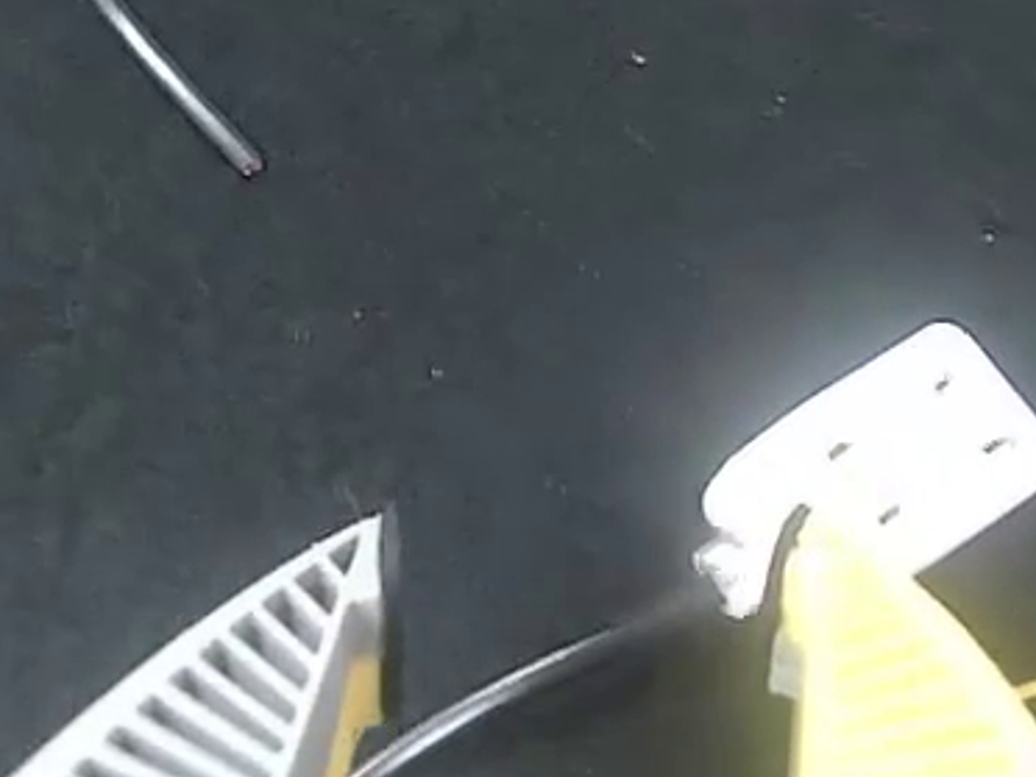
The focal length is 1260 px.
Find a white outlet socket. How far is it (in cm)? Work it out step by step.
Location: (889, 455)
Opposite edges: (808, 398), (922, 569)
Apparent size = √((922 - 808)² + (569 - 398)²) = 206 px
Physical size ≈ 3.0 cm
Depth = focal length × physical size / apparent size = 1260 × 3.0 / 206 = 18.3 cm
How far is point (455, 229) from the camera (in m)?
0.228
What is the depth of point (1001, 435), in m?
0.190
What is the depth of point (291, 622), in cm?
11.3
